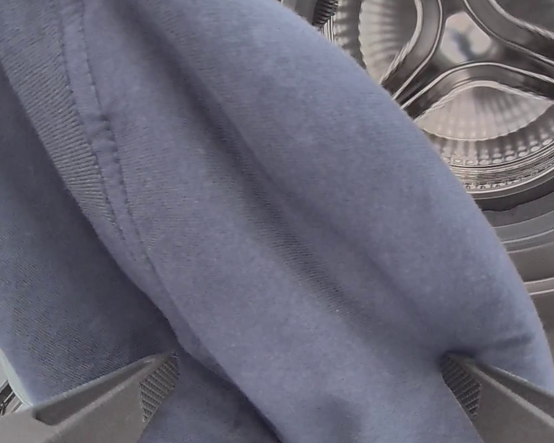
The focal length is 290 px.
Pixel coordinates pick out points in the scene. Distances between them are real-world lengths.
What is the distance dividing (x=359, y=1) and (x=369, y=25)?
0.045 meters

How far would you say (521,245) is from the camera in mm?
207

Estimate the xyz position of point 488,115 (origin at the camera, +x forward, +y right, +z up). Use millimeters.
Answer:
(374, 340, 172)

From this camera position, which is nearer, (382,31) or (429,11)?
(429,11)

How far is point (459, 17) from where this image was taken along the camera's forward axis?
1.031 ft

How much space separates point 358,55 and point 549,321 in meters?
0.503

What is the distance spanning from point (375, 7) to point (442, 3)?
118 millimetres

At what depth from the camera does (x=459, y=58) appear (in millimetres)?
354

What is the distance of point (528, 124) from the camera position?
0.332 m

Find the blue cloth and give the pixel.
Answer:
[235, 175]

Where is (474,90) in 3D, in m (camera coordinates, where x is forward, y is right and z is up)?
(0.371, 0.316, 0.211)

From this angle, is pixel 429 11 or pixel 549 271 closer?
pixel 549 271

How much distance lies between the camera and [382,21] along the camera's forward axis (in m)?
0.401

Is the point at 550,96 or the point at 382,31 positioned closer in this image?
the point at 550,96

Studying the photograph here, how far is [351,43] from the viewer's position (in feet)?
1.489

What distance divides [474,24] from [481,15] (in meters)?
0.018

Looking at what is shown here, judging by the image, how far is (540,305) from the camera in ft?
0.731

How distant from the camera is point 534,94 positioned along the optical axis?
1.008 ft
